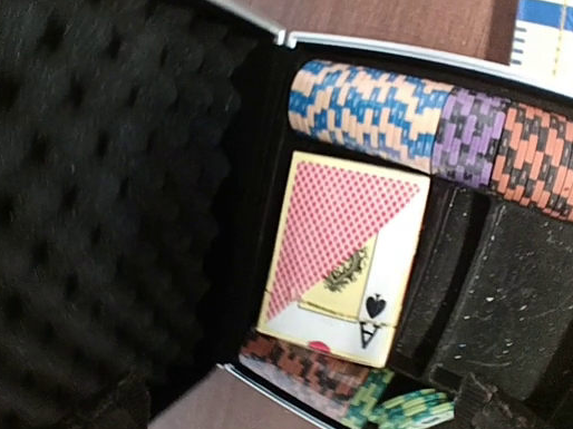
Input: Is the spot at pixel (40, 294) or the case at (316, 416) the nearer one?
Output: the spot at pixel (40, 294)
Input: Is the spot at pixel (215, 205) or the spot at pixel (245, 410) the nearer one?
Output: the spot at pixel (215, 205)
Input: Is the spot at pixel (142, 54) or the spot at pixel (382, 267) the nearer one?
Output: the spot at pixel (142, 54)
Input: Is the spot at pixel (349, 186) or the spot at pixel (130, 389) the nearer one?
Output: the spot at pixel (130, 389)
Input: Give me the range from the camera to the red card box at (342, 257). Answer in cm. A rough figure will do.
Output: approx. 18 centimeters
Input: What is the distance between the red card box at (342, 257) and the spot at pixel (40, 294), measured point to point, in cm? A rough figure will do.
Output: approx. 13 centimeters
